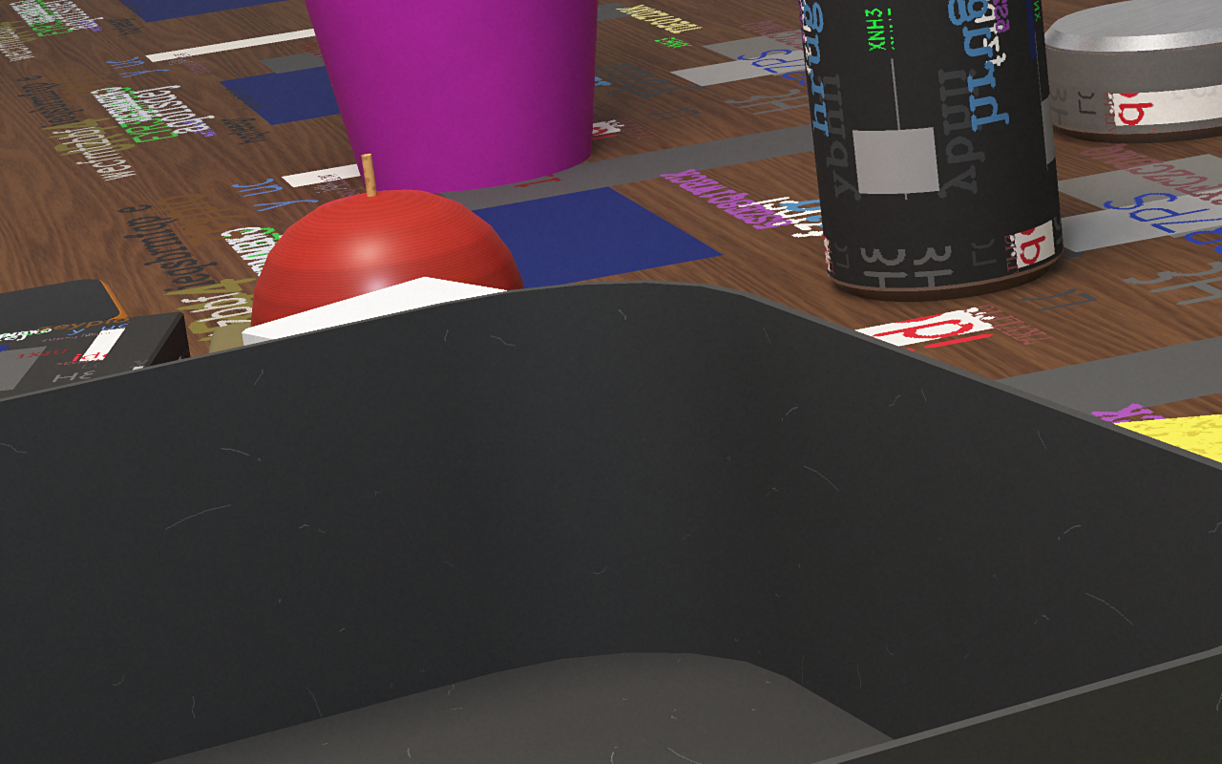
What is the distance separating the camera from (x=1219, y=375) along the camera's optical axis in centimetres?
80.6

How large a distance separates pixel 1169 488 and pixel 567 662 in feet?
0.63

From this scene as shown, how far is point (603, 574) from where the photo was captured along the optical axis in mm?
651

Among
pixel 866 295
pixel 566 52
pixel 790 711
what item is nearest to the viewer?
pixel 790 711

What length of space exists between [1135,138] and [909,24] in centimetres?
21.3

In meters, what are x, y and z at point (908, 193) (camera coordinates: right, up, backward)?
(0.080, 0.051, -0.901)

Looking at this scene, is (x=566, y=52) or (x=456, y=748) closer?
(x=456, y=748)

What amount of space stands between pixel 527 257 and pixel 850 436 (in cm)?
45.4

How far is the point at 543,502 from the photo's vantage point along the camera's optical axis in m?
0.65

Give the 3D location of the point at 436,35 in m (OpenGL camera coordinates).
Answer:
(-0.058, 0.116, -1.122)

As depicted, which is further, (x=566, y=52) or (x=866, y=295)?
(x=566, y=52)

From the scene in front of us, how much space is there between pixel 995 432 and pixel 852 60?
0.38m

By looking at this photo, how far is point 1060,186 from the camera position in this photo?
1034mm

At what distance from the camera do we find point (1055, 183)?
923mm

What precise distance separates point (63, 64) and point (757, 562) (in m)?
0.99

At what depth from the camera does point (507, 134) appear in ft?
3.74

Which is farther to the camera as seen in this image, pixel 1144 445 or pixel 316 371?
pixel 316 371

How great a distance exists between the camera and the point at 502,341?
63.9 cm

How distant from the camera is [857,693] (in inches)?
23.73

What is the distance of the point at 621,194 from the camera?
1105 millimetres

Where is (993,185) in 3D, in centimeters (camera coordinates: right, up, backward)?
(10.3, 5.3, -90.2)

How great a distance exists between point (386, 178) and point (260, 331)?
408mm

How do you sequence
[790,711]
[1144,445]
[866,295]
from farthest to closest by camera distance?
[866,295], [790,711], [1144,445]
